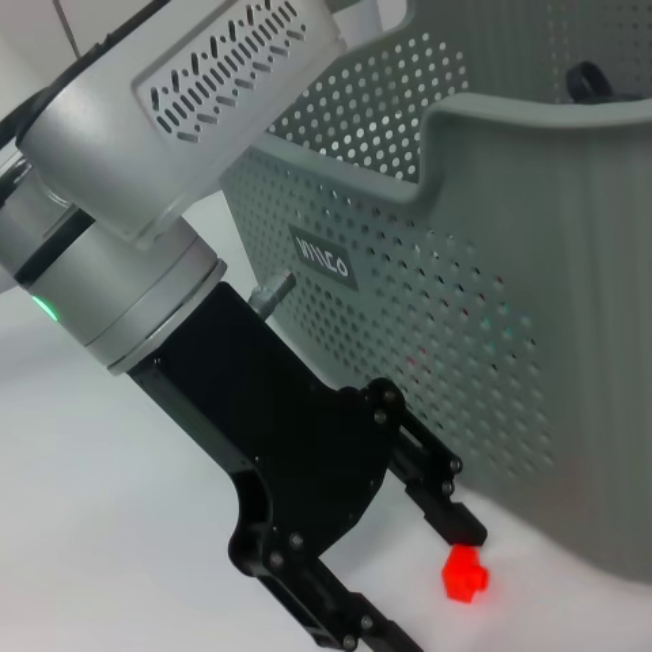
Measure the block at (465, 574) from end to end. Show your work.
Actual size ≈ 2.1 cm
Opposite edges: (465, 546), (465, 602)
Size in the image = 602 - 546 = 56 px
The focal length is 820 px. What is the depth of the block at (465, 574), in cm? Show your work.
Distance from the camera = focal length · actual size / size in the image = 820 · 2.1 / 56 = 30.8 cm
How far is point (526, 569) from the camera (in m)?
0.327
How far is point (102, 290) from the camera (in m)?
0.242
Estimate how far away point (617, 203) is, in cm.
20.9
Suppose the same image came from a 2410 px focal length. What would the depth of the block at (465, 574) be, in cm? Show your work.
Distance from the camera = focal length · actual size / size in the image = 2410 · 2.1 / 56 = 90.4 cm
